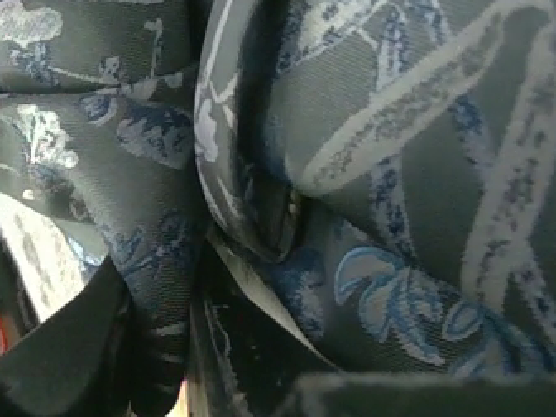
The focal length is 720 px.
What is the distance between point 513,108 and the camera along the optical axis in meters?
0.075

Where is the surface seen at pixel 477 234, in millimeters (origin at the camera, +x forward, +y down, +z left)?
(82, 3, -21)

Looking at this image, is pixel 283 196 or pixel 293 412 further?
pixel 283 196

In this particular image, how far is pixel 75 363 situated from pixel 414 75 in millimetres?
50

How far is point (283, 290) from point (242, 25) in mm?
40

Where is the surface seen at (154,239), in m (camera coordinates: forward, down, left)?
(0.107, 0.005, 0.019)

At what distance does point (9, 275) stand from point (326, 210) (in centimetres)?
34.0

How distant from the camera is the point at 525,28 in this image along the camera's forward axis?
72 mm

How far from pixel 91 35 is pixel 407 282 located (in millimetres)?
59

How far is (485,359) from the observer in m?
0.088

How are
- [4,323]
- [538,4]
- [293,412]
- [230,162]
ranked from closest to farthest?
[293,412]
[538,4]
[230,162]
[4,323]

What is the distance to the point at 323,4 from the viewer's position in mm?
90

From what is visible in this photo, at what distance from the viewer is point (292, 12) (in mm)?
95

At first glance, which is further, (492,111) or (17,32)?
(17,32)

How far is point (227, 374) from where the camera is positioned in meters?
0.078

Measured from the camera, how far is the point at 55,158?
0.358ft

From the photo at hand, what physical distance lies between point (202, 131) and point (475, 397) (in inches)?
2.90

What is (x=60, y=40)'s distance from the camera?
0.109 m

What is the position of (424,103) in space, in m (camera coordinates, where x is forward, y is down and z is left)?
(0.082, -0.012, -0.016)

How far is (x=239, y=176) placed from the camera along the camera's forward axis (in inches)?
4.11

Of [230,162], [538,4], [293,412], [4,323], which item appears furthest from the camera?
[4,323]
